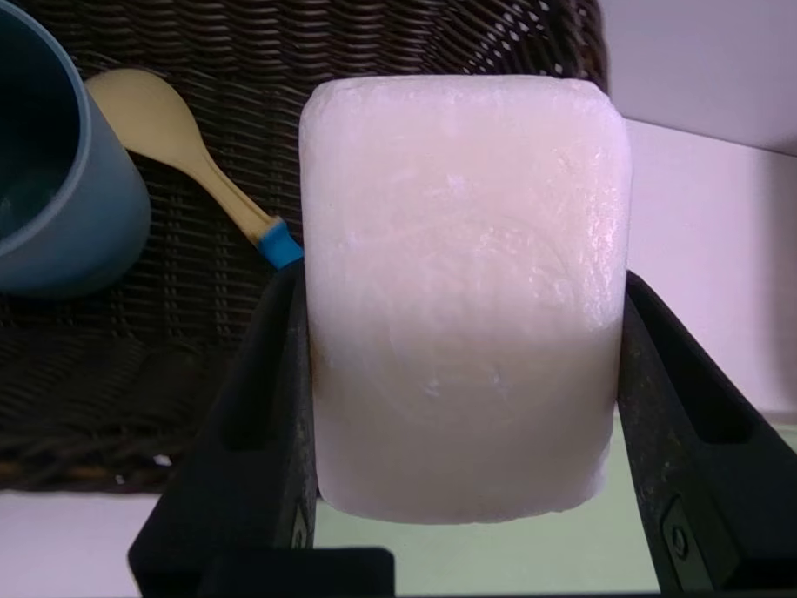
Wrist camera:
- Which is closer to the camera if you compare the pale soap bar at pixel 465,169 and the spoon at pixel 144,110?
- the pale soap bar
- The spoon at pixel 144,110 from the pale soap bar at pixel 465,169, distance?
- 19.6 centimetres
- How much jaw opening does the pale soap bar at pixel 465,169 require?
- 6.2 centimetres
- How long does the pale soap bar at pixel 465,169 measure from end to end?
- 8.9 centimetres
